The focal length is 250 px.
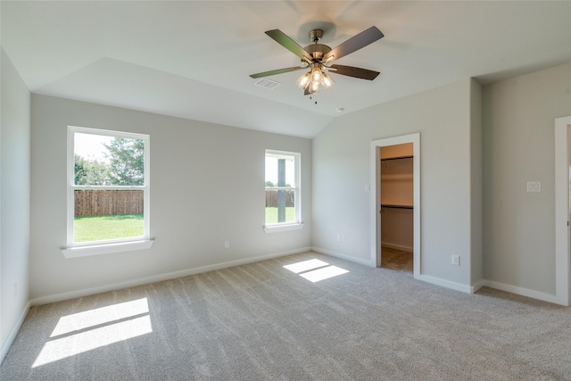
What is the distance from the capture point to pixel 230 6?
1.85 meters

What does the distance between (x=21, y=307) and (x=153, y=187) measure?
5.83 ft

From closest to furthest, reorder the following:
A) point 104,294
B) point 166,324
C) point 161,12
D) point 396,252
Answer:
point 161,12
point 166,324
point 104,294
point 396,252

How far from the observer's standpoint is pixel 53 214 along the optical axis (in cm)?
297

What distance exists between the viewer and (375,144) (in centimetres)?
417

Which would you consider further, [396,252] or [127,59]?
[396,252]

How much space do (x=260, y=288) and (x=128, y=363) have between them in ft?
5.47

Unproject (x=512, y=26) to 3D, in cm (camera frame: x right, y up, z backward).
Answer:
(188, 136, -210)

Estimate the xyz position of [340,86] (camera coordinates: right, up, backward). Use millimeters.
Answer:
(732, 1380, -3381)

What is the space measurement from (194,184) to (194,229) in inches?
28.0

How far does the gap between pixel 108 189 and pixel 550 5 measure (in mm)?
4720

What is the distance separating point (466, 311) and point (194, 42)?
3.82m

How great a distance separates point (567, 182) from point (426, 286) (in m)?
1.93

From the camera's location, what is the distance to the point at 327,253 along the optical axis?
505 cm

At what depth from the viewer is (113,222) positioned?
3395 millimetres

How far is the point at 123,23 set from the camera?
201 cm

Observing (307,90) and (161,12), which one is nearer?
(161,12)

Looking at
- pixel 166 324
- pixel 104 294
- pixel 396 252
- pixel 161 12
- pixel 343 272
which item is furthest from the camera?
pixel 396 252

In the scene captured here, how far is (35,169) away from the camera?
2855mm

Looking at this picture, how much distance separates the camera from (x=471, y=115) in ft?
10.4

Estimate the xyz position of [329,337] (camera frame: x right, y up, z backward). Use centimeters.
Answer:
(39, -130, -224)

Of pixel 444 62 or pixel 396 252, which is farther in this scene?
pixel 396 252

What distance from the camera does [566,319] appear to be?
2504 mm
